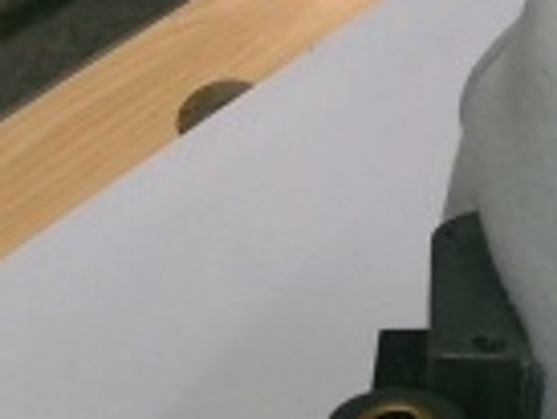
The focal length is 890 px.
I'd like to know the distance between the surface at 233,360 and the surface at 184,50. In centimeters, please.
20.5cm
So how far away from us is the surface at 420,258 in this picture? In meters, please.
0.385m
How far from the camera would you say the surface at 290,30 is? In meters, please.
0.506m
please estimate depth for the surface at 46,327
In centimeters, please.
40.8cm
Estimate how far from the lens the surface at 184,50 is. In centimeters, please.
51.2cm
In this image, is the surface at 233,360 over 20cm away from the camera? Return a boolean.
true
